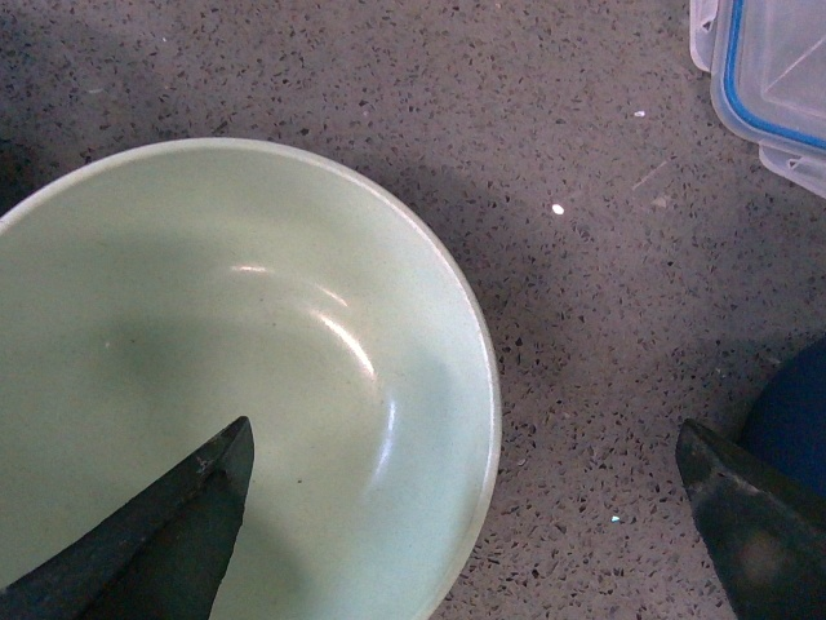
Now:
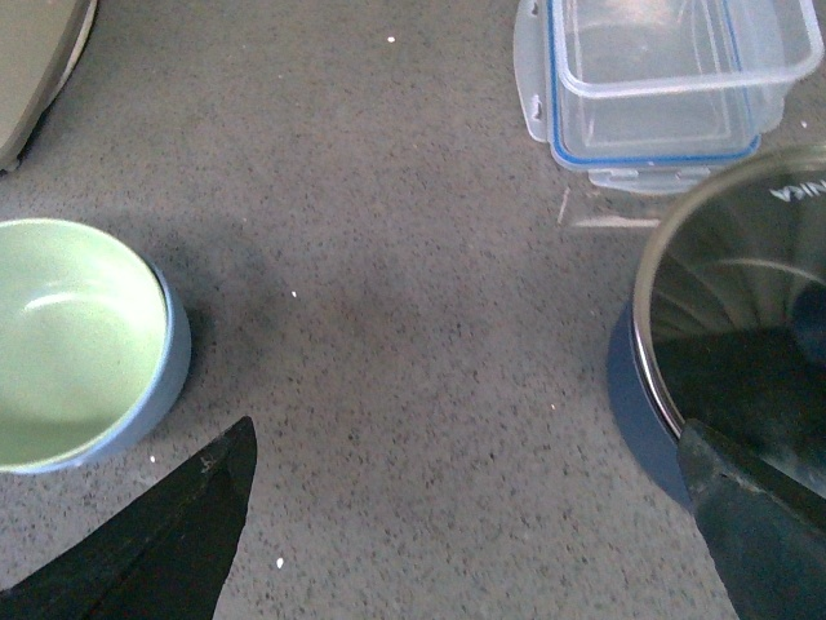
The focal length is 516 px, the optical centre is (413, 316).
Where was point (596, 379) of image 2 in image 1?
hidden
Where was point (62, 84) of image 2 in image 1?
out of view
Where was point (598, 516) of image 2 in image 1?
out of view
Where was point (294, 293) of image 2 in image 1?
hidden
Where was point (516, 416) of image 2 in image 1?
[586, 512]
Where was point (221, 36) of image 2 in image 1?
out of view
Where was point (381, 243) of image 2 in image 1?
[416, 161]
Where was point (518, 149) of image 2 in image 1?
[656, 69]
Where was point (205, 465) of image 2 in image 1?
on the gripper
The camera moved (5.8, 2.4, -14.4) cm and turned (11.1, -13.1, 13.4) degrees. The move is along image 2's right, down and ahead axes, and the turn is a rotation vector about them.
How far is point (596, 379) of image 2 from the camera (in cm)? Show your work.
Match in image 1: hidden, so can't triangulate
Depth by eye ≈ 29.1 cm
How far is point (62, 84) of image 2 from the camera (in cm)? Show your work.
Match in image 1: out of view, so can't triangulate
Depth by eye ≈ 45.4 cm
